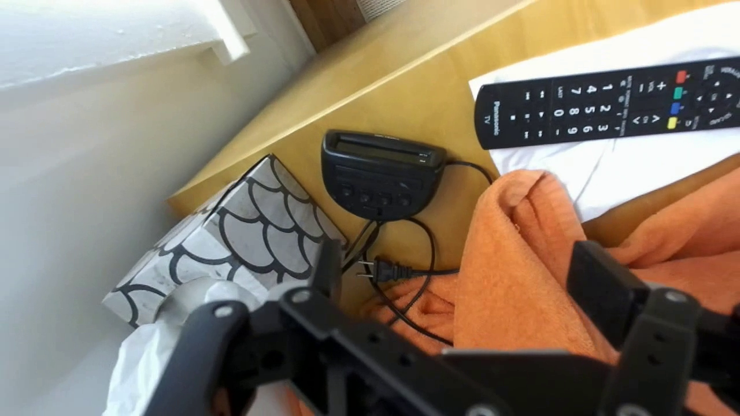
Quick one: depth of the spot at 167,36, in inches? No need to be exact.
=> 19
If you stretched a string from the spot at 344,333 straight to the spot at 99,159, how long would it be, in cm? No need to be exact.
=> 41
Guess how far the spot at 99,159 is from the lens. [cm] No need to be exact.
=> 40
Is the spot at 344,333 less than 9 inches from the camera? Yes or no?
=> Yes.
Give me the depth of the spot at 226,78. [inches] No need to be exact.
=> 26
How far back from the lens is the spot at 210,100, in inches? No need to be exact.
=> 24
